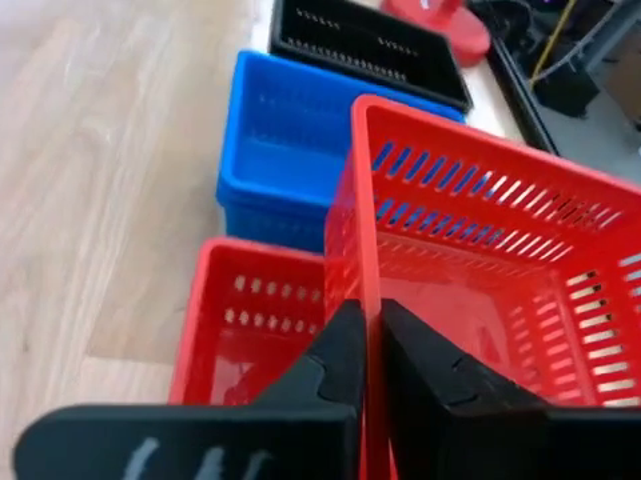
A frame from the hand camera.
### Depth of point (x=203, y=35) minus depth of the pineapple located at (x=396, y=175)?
The camera can't see the pineapple from here.

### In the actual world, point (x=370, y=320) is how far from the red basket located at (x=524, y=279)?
0.14 metres

